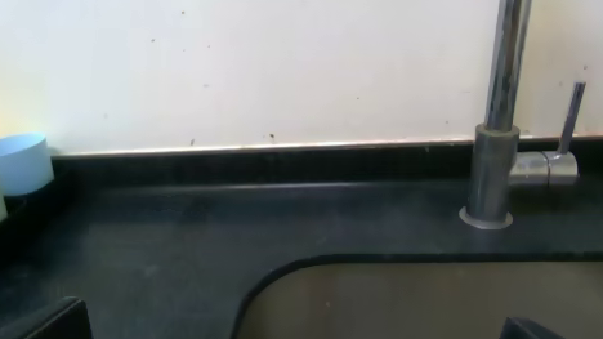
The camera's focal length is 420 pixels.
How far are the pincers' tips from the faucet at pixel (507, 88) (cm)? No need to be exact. Roughly 33 centimeters.
